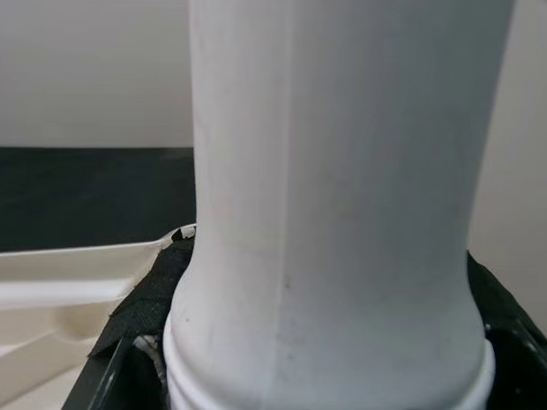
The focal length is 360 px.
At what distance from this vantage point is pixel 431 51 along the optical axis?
0.05 metres

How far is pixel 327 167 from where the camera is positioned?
5.3cm

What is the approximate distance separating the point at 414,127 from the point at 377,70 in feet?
0.03

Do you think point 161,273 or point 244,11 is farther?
point 161,273

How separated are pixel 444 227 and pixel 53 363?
23.7cm

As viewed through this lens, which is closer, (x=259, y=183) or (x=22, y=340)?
(x=259, y=183)

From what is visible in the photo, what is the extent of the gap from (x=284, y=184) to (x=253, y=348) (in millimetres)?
28

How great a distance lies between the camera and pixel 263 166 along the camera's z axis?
54mm

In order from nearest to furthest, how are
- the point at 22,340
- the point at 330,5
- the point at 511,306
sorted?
the point at 330,5, the point at 511,306, the point at 22,340

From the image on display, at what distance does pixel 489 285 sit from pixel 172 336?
6.3 cm

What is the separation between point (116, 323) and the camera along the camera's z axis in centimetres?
6.4

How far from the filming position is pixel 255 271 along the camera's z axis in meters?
0.06

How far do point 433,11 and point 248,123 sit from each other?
0.100 ft

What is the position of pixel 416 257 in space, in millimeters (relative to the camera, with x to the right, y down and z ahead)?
(25, 9, 61)

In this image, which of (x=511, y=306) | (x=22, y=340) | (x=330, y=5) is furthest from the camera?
(x=22, y=340)

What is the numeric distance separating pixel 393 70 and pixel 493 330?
5.0cm

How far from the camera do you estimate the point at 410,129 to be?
54mm

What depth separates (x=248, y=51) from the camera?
0.05 meters

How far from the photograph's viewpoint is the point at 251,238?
0.194 feet

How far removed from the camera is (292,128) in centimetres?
5.2

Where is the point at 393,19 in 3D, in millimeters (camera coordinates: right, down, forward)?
(17, -25, 48)

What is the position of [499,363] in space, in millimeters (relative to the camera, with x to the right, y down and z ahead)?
(41, 29, 64)

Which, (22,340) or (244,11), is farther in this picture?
(22,340)
